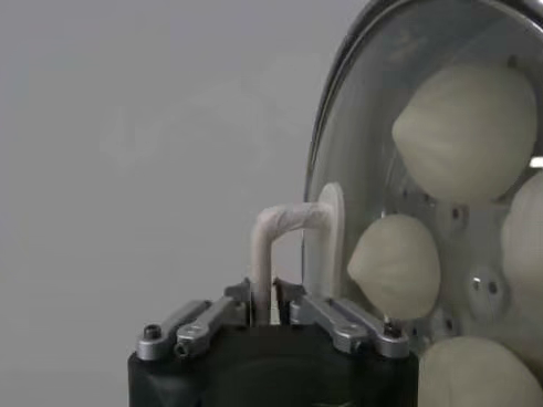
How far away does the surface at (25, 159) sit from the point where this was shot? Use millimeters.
427 millimeters

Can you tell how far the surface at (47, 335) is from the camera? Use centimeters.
44.0 centimeters

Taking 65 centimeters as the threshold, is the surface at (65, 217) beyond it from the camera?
no

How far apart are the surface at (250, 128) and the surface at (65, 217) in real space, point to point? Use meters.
0.260 meters

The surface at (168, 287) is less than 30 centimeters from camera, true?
no

